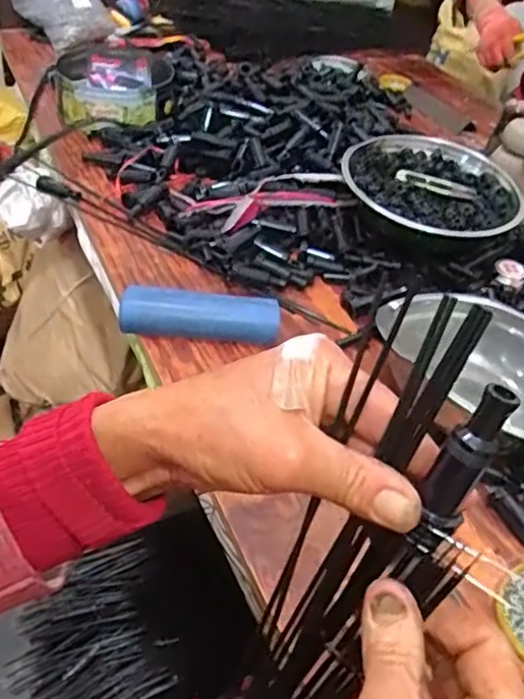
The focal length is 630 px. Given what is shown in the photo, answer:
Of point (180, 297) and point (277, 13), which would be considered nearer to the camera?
point (180, 297)

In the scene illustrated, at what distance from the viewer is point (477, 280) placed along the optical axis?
2.446 feet

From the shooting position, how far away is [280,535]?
49.8 centimetres

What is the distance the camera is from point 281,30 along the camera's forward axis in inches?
56.05

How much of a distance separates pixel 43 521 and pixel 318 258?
1.753ft

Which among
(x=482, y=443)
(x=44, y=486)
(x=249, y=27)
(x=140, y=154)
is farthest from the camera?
(x=249, y=27)

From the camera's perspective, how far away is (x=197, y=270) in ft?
2.443

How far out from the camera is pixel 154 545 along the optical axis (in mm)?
1152

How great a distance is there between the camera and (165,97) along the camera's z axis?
999 mm

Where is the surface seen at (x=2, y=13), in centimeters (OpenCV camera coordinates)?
(-54.6, -70.6, 128.5)

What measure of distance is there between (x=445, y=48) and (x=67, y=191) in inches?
71.80

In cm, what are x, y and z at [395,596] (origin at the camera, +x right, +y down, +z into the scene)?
(5.5, 10.1, 26.2)

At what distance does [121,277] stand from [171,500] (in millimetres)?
580

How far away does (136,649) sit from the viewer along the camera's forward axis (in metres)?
1.002

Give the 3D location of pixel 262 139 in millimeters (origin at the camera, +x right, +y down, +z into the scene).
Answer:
(0, -307, 908)

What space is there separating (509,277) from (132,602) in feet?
2.514

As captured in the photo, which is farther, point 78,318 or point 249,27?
point 249,27

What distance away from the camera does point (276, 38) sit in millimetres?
1424

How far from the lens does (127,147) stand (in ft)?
3.020

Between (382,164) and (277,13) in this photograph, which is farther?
(277,13)

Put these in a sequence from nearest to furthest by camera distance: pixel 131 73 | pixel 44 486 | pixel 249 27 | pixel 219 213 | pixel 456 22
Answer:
pixel 44 486 → pixel 219 213 → pixel 131 73 → pixel 249 27 → pixel 456 22

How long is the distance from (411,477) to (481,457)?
3.4 cm

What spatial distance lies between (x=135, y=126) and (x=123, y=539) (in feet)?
2.401
